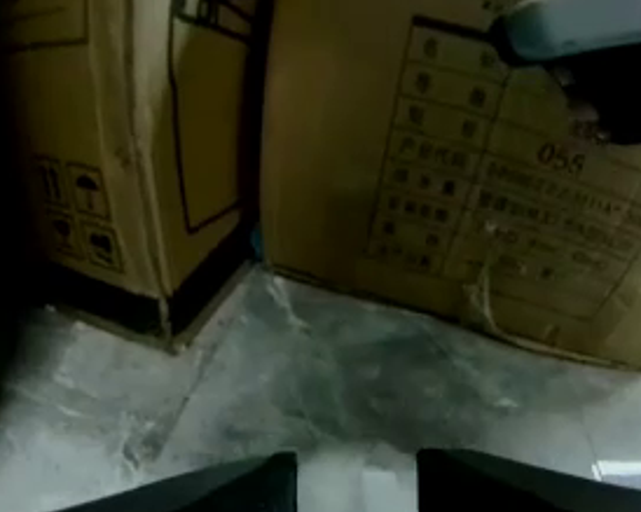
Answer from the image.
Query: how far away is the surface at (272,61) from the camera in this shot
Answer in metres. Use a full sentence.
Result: The surface at (272,61) lies at roughly 0.321 m from the camera.
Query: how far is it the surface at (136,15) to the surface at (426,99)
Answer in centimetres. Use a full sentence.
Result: Between the surface at (136,15) and the surface at (426,99), the distance is 22.9 cm.
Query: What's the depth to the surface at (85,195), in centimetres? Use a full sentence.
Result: The surface at (85,195) appears at a camera distance of 26.0 cm.
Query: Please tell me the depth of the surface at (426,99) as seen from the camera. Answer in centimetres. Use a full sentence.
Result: Measured from the camera, the surface at (426,99) is 28.9 cm away.
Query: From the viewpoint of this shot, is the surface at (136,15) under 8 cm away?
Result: No.
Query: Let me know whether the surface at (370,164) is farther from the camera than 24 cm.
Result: Yes.
